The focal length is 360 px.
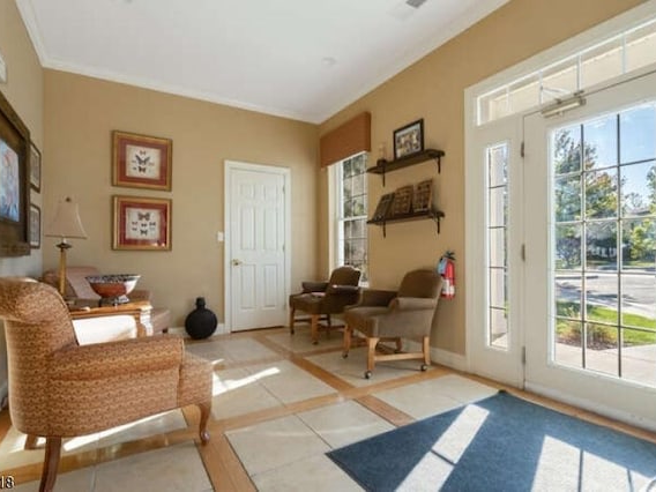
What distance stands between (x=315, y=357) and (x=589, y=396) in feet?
7.06

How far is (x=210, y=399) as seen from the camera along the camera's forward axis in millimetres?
1885

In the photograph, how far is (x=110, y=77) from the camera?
3918 mm

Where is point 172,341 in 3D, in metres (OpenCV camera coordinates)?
(-0.76, 0.47, 1.73)

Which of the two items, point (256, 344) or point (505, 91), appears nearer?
point (505, 91)

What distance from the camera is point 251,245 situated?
4.76 meters

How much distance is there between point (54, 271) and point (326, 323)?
10.4ft

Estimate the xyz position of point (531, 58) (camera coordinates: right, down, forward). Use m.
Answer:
(1.47, -1.35, 2.60)

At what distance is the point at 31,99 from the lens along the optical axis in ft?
10.4

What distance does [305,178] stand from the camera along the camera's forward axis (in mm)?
5205

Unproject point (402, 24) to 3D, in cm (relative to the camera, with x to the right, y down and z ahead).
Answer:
(65, -194, 314)

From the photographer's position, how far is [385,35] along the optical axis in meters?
3.30

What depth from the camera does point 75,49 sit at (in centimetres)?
346

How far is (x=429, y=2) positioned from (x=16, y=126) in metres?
3.25

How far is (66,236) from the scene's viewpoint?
2.40 m

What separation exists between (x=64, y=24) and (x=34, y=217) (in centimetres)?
173

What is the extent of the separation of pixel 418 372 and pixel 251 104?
3851mm

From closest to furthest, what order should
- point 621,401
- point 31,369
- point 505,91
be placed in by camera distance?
point 31,369 < point 621,401 < point 505,91

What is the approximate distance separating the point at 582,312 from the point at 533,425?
0.82m

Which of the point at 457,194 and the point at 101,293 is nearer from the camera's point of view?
the point at 101,293

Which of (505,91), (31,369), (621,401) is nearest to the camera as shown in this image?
(31,369)

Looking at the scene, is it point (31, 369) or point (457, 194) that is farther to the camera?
point (457, 194)

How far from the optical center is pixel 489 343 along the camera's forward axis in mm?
2916
